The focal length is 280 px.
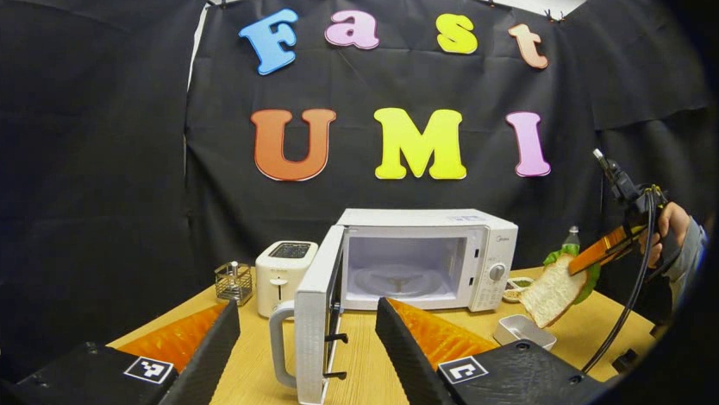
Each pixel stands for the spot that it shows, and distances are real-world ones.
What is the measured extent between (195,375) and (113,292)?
910mm

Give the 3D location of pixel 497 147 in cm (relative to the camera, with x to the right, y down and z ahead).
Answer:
(52.7, -22.1, 92.7)

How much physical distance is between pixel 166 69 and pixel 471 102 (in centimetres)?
116.0

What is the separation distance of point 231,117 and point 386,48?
2.238 feet

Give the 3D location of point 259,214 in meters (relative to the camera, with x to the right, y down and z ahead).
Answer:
(-0.356, 0.052, 0.937)

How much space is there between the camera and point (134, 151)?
65.3 centimetres

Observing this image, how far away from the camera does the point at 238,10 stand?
2.855ft

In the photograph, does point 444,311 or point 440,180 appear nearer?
point 444,311

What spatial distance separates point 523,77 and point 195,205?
57.41 inches

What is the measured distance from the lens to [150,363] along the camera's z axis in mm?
56

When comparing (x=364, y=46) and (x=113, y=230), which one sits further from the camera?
(x=364, y=46)

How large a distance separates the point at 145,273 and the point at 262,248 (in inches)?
17.67

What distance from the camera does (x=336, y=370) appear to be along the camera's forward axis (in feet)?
1.18

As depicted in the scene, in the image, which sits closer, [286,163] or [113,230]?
[113,230]

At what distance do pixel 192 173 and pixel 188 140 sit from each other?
0.472 feet

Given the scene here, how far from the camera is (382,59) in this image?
3.068 ft

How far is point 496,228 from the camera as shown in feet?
1.71

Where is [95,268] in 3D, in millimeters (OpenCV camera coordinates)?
(-777, 251, 521)

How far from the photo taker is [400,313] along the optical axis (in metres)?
0.14

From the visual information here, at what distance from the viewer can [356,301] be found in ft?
1.83

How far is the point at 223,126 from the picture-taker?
35.11 inches
